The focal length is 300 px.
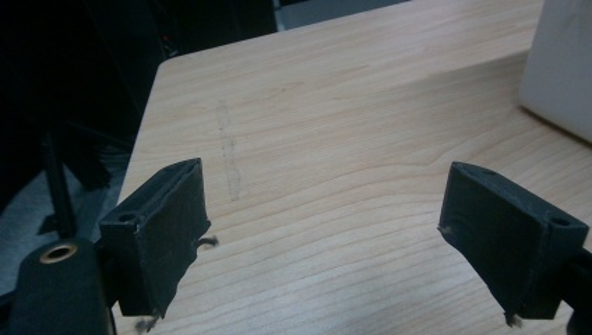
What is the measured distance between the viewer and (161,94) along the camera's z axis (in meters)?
0.349

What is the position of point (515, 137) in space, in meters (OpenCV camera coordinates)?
(0.142, -0.020, 0.194)

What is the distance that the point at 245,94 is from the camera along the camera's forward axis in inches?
12.28

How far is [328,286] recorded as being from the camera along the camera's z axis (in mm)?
137

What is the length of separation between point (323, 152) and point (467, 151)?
9.2 centimetres

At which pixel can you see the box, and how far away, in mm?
(563, 69), 175 mm

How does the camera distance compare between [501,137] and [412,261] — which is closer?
[412,261]

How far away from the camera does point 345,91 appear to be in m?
0.280

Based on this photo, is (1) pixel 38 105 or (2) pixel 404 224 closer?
(2) pixel 404 224

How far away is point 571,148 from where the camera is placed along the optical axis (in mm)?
179

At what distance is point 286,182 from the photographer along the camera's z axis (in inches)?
7.74

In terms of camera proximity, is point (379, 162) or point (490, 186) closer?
point (490, 186)

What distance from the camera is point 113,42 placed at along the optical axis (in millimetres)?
1130

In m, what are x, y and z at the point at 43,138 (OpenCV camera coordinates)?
(-0.921, -0.106, 1.098)

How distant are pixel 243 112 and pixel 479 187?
23.0 centimetres

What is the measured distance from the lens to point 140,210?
6.9 centimetres

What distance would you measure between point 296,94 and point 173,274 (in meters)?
0.239

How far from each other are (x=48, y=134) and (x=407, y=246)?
1.371 m
